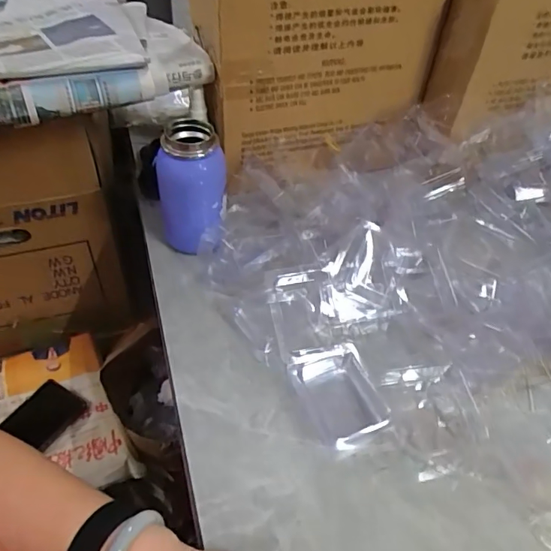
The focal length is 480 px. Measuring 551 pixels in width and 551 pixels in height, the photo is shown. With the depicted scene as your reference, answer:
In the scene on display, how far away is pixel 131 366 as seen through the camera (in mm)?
841

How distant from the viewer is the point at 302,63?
0.561 metres

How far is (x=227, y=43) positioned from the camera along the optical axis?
0.517 metres

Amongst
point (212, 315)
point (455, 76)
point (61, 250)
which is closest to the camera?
point (212, 315)

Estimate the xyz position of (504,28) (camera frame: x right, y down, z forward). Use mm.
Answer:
(261, -281, 544)

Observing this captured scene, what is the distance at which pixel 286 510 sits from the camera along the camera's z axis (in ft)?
1.242

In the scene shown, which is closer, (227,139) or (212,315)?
(212,315)

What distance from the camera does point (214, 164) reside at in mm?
506

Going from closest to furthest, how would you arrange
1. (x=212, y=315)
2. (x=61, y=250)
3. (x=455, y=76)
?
(x=212, y=315)
(x=455, y=76)
(x=61, y=250)

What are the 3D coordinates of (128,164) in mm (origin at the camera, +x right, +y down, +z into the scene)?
(-333, -251, 1083)

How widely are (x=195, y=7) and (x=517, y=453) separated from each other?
0.571m

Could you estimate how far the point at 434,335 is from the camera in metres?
0.498

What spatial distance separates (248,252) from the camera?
558 millimetres

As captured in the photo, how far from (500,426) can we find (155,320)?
551 millimetres

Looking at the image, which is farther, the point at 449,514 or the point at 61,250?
the point at 61,250

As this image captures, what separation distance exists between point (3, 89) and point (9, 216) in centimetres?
22.7

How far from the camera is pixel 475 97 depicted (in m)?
0.604

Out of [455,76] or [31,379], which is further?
[31,379]

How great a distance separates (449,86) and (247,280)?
353 millimetres

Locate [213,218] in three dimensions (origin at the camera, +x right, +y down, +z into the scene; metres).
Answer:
(-0.068, -0.062, 0.522)

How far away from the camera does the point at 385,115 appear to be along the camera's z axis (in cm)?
64.4

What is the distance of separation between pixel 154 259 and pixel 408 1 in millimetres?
417
